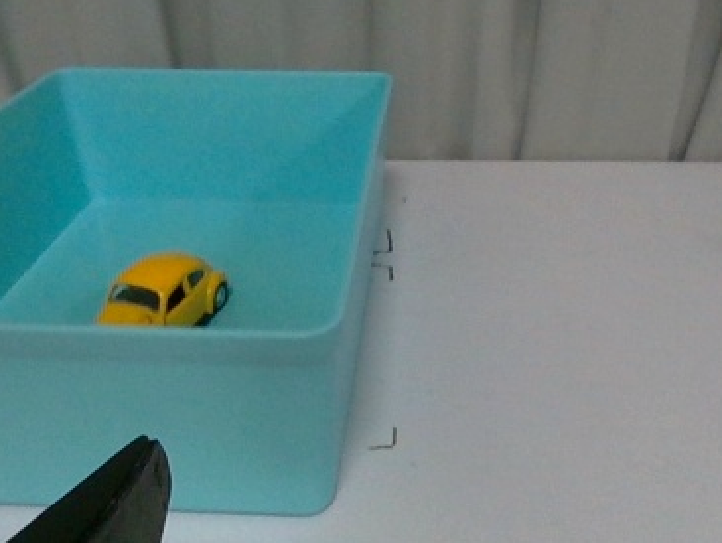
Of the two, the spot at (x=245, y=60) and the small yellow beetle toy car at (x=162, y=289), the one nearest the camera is the small yellow beetle toy car at (x=162, y=289).
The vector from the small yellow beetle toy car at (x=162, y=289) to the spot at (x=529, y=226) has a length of 295mm.
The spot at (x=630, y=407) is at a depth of 406mm.
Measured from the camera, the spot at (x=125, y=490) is 88mm away.
